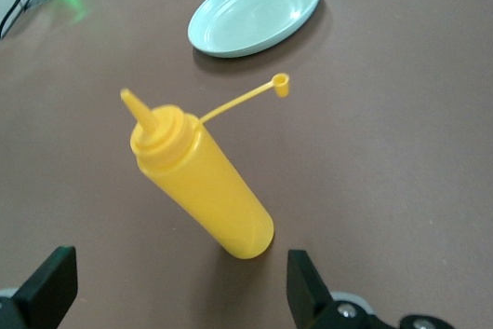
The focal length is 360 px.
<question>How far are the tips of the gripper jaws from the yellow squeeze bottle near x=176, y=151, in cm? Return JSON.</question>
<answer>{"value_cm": 5.8}</answer>
